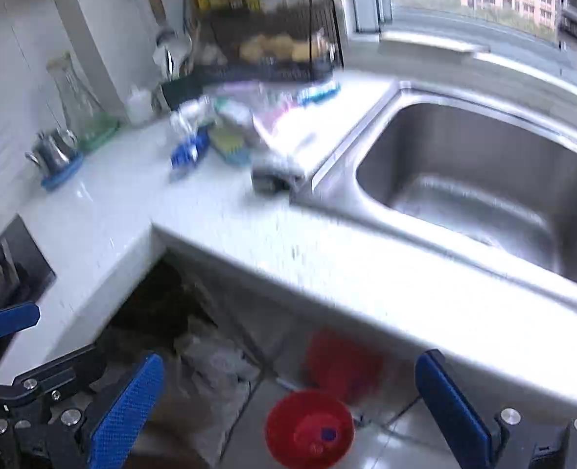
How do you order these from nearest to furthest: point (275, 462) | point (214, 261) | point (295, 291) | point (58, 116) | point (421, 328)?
point (421, 328) → point (295, 291) → point (214, 261) → point (58, 116) → point (275, 462)

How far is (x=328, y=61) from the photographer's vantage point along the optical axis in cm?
52.0

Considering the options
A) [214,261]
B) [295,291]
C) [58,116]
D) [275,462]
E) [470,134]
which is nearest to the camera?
[295,291]

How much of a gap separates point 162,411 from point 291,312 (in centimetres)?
56.8

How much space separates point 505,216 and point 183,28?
0.839 meters

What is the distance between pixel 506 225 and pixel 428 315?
40.1cm

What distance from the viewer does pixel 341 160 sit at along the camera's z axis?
1.116ft

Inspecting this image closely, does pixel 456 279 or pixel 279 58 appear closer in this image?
pixel 456 279

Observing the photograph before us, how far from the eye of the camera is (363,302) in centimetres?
21.3

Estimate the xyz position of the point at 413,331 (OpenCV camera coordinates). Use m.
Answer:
(0.089, 0.067, 0.189)

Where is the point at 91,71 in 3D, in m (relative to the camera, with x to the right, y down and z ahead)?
(-0.476, -0.418, 0.529)

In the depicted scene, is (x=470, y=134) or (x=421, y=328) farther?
(x=470, y=134)

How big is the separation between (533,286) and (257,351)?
607 mm

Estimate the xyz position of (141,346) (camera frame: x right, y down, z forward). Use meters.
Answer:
(-0.336, 0.247, 0.580)

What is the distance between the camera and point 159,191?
1.223ft

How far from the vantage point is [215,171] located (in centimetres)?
37.4

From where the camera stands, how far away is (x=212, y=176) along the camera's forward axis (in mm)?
366

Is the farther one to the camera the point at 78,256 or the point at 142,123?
the point at 142,123

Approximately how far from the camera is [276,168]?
30.6 centimetres

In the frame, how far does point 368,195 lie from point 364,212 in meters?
0.121

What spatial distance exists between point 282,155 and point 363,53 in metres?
0.386

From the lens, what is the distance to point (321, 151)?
359 mm

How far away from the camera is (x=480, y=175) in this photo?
473 millimetres
